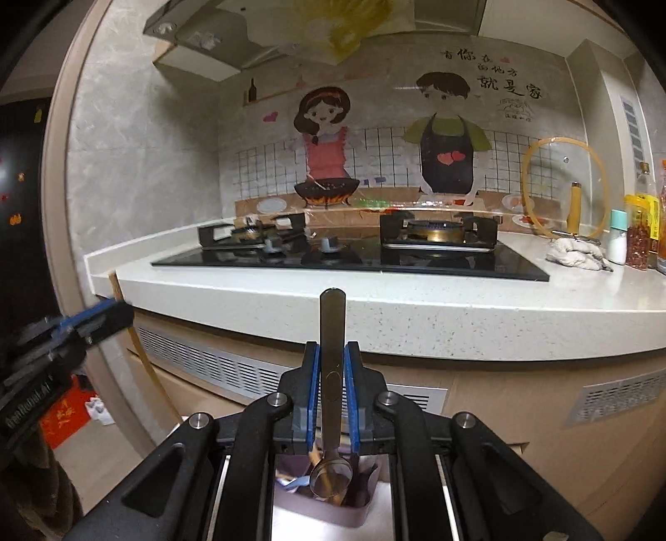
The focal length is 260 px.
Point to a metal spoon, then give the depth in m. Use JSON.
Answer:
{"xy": [332, 329], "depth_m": 0.112}

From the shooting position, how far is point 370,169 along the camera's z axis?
2.373 feet

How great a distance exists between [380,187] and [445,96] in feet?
1.213

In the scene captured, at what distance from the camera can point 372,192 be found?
2.444 feet

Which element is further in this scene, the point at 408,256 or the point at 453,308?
the point at 408,256

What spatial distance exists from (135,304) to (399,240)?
1.577 ft

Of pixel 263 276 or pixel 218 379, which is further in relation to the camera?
pixel 218 379

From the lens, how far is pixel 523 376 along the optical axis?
0.204 m

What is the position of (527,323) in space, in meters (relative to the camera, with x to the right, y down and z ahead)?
(0.165, 0.035, 0.168)

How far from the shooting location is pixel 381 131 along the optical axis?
671 mm

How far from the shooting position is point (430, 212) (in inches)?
27.24

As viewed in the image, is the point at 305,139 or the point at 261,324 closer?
the point at 261,324

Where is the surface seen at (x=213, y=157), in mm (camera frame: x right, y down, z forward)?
(-472, -494, 854)

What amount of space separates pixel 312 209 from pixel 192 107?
0.631m

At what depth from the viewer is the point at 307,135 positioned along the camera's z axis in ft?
2.451

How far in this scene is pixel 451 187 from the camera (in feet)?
2.160

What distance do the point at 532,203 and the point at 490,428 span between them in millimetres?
669

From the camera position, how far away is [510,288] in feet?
0.704

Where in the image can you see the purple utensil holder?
[362, 510]
